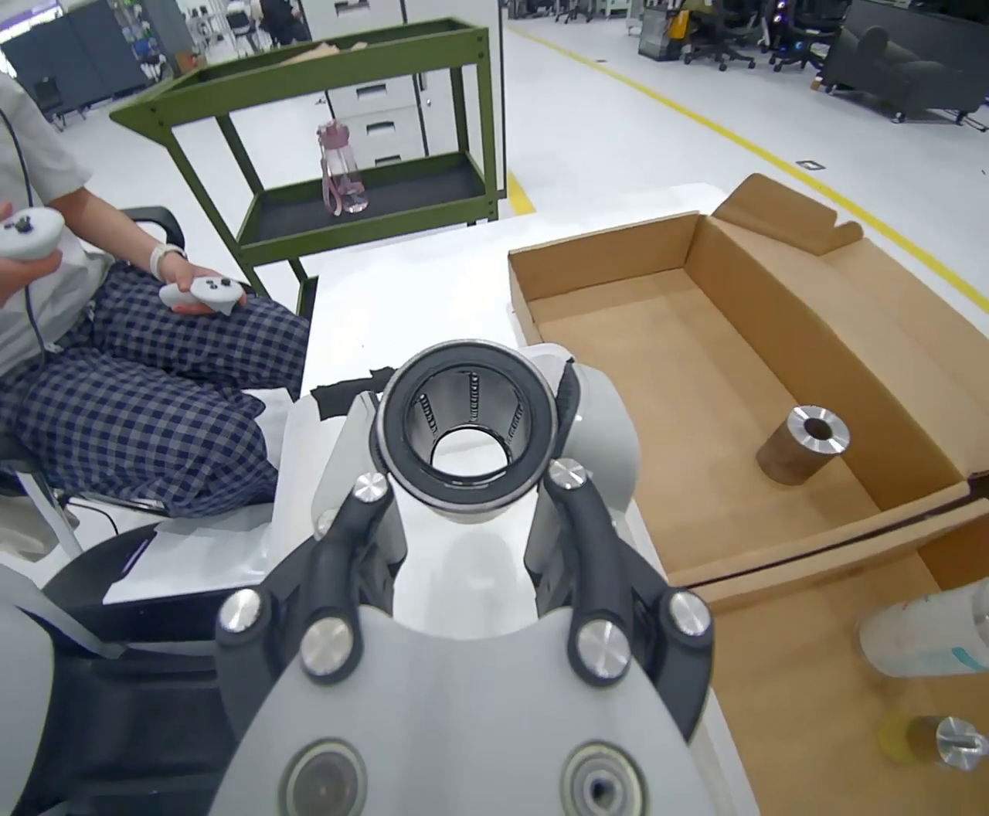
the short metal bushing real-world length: 62 millimeters
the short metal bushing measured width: 38 millimeters
